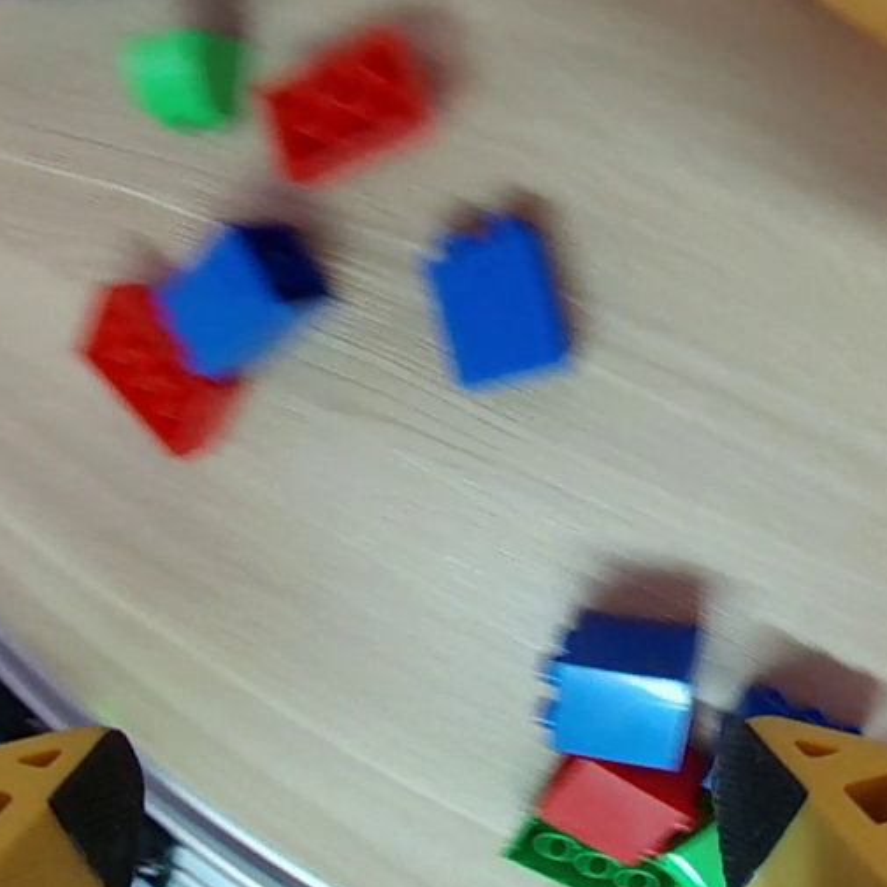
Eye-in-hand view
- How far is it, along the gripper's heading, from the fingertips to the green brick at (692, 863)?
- 0.040 m
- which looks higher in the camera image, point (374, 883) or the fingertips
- the fingertips
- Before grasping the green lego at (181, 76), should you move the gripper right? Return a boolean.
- false
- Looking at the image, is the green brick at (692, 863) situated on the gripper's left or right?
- right
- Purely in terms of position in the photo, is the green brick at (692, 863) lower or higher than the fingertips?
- lower
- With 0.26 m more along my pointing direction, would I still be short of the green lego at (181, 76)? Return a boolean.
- false
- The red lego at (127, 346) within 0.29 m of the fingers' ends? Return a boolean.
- true
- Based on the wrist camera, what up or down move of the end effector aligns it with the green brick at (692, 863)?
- down: 0.123 m
